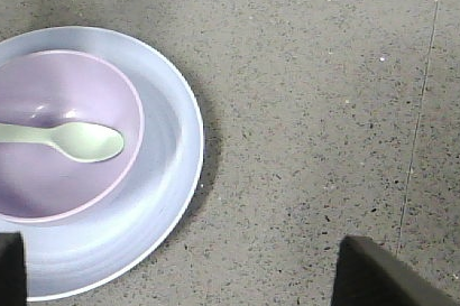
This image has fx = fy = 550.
Relative to my fingers, the small round lavender plastic bowl seen at column 26, row 184 is on my left.
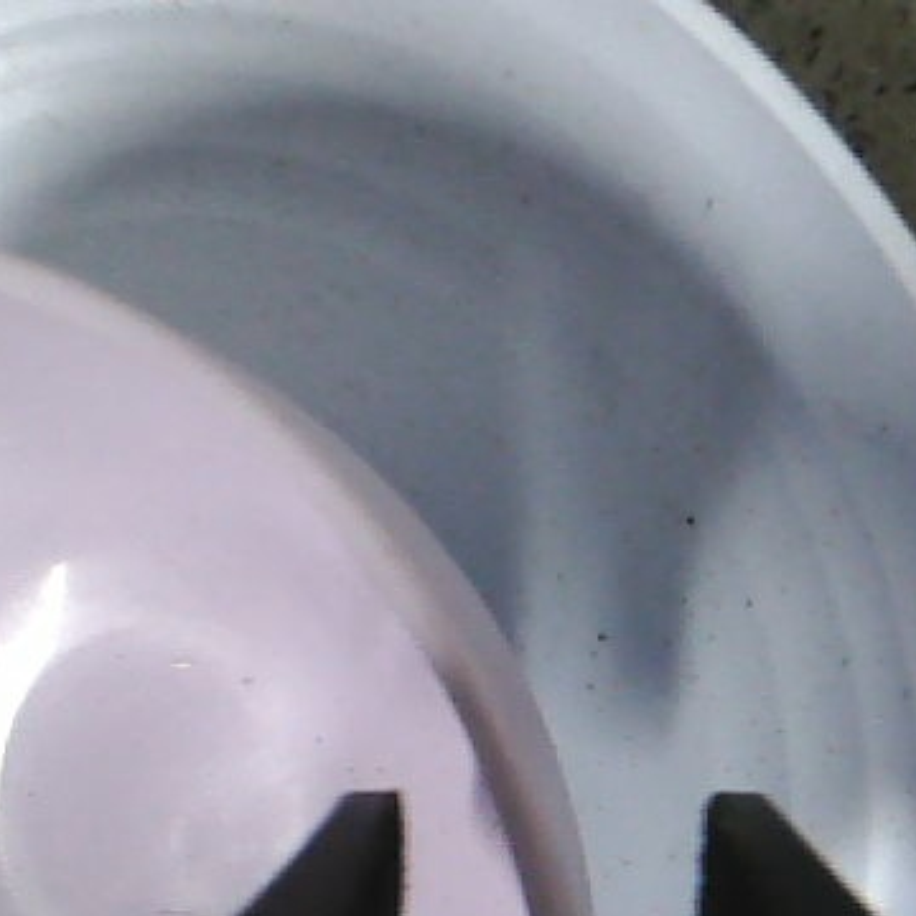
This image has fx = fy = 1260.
Relative to my fingers, the bowl seen at column 90, row 617 is on my left.
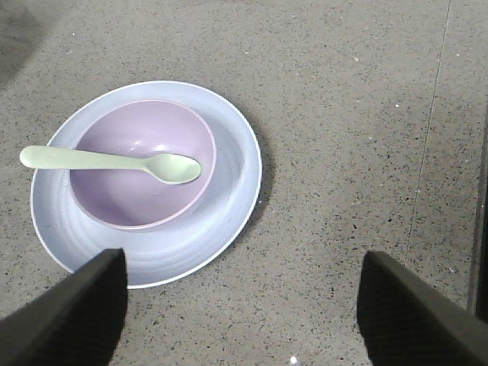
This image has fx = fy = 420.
Relative to my fingers, the spoon seen at column 171, row 168 is on my left.
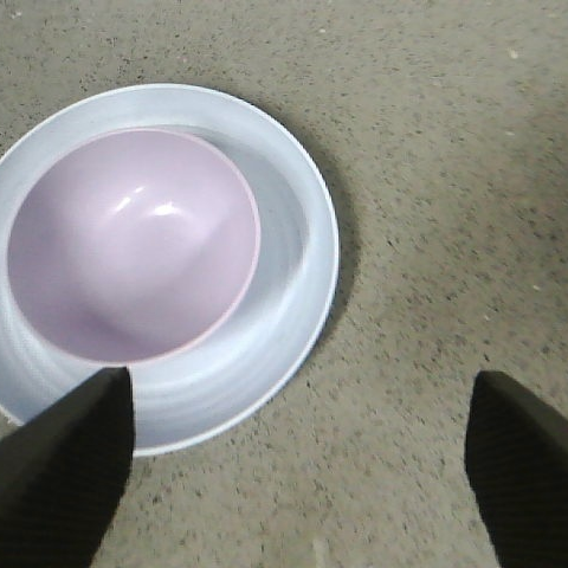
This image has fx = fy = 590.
Relative to my fingers, the small round lavender plastic bowl seen at column 134, row 247 is on my left.
